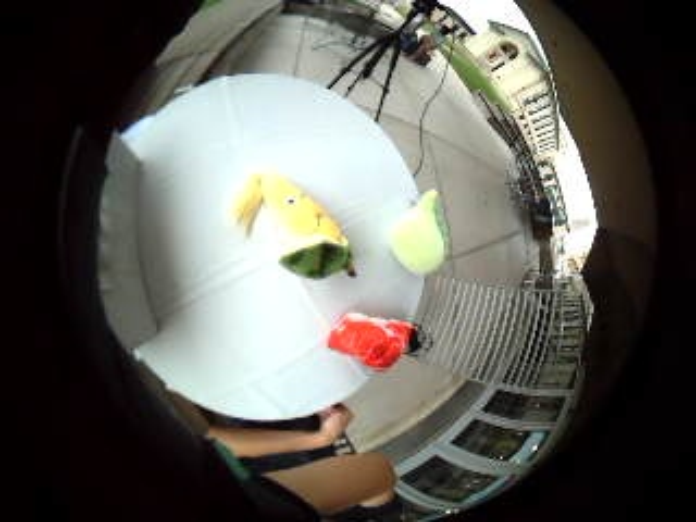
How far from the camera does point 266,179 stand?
0.776 ft

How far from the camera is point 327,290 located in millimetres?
282

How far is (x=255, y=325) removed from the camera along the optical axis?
231 millimetres

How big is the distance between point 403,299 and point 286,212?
291 mm

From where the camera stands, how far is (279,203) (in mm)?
223

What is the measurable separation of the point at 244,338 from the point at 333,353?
16.2 centimetres

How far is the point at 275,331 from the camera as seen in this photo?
0.242 meters

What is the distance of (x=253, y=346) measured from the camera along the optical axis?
0.738ft

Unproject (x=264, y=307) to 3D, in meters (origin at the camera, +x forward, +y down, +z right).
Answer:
(0.240, 0.092, -0.145)

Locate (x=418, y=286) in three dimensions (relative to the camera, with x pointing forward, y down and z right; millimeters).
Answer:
(363, 81, 152)

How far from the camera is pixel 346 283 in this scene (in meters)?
0.296

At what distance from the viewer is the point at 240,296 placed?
22.7cm

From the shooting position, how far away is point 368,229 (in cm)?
32.1

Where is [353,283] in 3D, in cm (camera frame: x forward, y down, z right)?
(30.1, 6.0, 0.0)

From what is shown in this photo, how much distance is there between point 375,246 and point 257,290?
227mm
